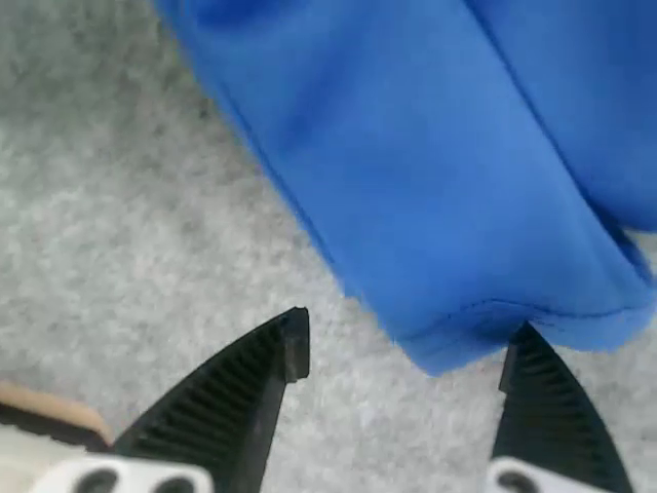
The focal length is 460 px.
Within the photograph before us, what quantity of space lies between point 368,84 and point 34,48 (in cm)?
8.8

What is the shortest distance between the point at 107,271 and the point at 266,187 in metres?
0.066

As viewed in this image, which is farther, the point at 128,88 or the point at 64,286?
the point at 64,286

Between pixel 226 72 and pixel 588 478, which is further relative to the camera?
pixel 226 72

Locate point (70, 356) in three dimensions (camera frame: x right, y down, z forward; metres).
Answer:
(-0.104, 0.043, 0.180)

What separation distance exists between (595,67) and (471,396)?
115 millimetres

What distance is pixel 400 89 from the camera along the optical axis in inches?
4.46

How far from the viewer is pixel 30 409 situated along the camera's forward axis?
20.7cm

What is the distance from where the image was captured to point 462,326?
142 millimetres

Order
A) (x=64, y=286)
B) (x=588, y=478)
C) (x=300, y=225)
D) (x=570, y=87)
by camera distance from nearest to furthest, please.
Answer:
(x=588, y=478), (x=570, y=87), (x=300, y=225), (x=64, y=286)

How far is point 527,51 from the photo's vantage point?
107 millimetres

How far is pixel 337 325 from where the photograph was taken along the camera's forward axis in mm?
158

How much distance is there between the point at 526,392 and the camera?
94 millimetres

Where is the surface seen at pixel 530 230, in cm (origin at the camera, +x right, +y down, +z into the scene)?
(5.2, -0.4, 12.5)

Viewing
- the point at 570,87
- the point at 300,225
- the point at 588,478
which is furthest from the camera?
the point at 300,225

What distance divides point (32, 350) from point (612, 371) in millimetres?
213

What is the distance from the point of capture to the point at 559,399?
0.090 metres

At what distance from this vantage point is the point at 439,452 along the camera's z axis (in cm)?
18.7

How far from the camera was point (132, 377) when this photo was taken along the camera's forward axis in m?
0.183

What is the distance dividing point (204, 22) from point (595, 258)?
11.5 cm

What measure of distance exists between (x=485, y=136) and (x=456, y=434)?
0.120 m

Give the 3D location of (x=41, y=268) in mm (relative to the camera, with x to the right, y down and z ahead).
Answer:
(-101, 7, 159)

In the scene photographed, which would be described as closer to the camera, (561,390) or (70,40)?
(561,390)
